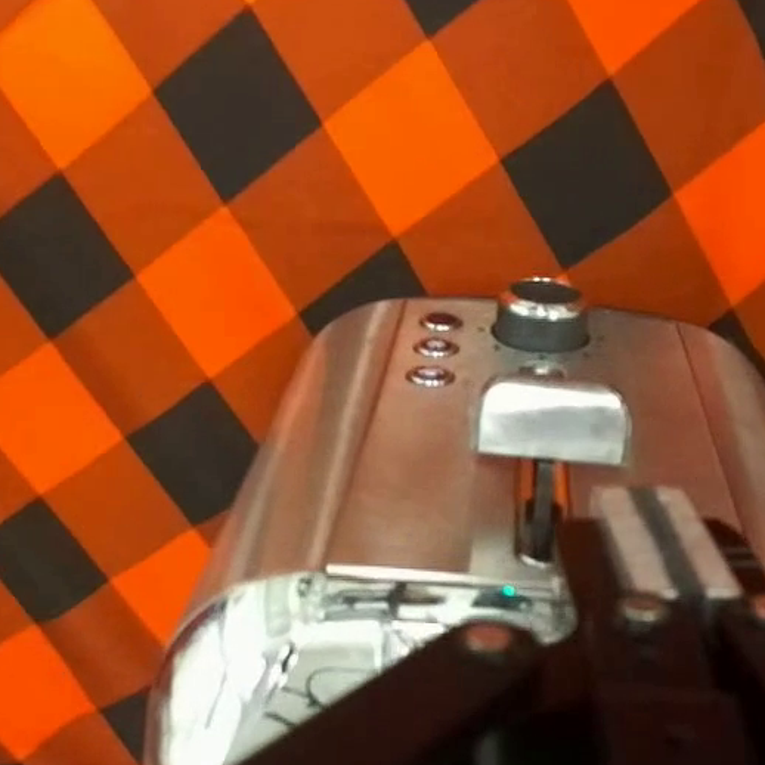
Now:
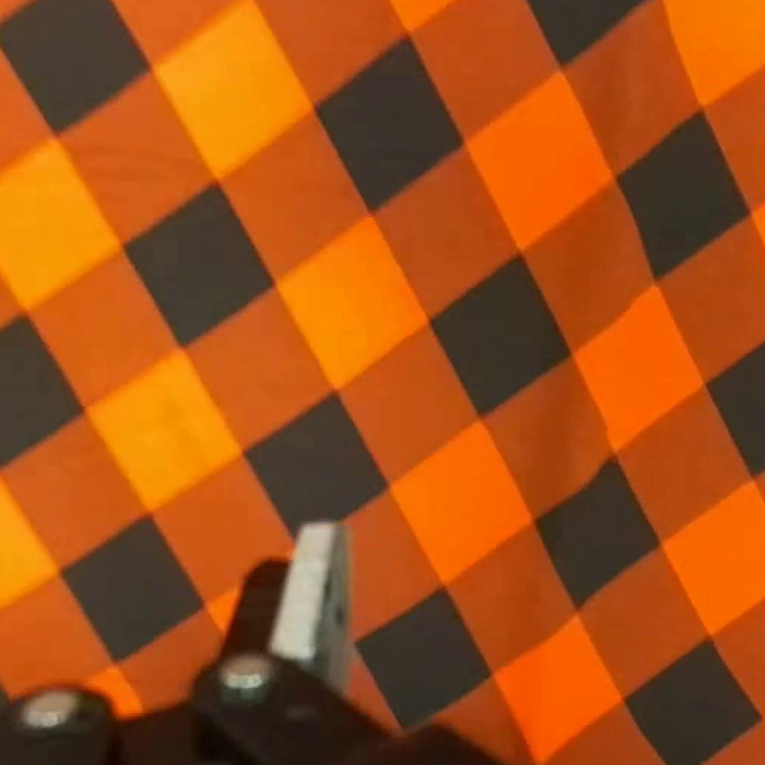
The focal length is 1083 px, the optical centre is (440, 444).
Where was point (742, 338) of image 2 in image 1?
out of view
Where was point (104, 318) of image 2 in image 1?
out of view
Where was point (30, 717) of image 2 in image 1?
on the gripper
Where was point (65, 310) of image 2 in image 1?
out of view
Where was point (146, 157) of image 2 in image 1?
out of view
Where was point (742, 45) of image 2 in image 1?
out of view
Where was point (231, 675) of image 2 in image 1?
on the gripper
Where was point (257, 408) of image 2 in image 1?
out of view
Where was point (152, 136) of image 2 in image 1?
out of view
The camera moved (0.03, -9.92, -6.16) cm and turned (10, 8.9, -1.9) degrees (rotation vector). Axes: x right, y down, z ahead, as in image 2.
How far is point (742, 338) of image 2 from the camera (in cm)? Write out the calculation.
Same point in image 1: out of view, so can't triangulate
Depth by eye ≈ 38.2 cm
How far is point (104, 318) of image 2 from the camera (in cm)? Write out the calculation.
Same point in image 1: out of view, so can't triangulate
Depth by eye ≈ 37.4 cm
